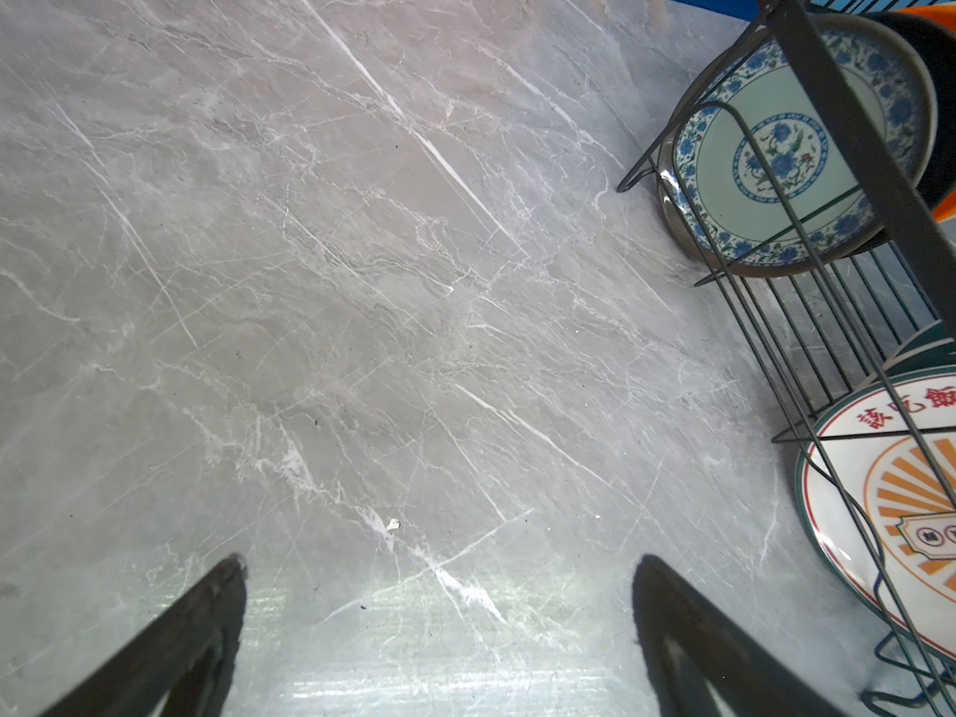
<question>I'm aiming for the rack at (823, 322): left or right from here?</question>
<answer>Should be right.</answer>
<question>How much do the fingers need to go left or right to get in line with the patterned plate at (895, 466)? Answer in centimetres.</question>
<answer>About 29.6 cm right, I think.</answer>
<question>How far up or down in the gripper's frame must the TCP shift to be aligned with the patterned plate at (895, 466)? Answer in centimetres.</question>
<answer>It's 9.1 cm down.</answer>
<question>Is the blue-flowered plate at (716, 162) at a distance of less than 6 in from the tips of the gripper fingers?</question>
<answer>no</answer>
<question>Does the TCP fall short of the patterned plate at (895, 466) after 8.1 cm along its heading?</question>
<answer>yes</answer>
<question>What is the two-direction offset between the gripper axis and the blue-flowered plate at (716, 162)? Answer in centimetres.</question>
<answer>Go 21.5 cm right and 7.1 cm up.</answer>
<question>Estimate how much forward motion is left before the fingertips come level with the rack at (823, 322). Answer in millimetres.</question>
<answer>Around 267 mm forward.</answer>
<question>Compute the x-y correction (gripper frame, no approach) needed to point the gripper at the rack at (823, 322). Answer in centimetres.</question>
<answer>Move the gripper 34.8 cm right and 5.2 cm down.</answer>
